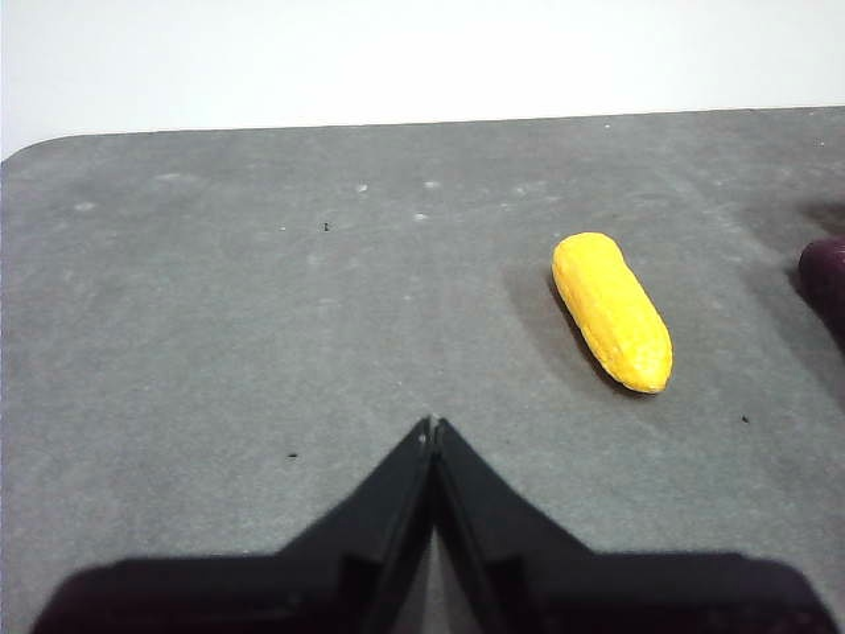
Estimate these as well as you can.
- If this photo were rotated 90 degrees counterclockwise, would the eggplant end up nearer the top or bottom?
- Top
- If someone said the yellow corn cob is to the right of the eggplant in this photo, would they be right?
- No
- Where, left or right, would the yellow corn cob be in a left-right mirrored copy of the picture?
- Left
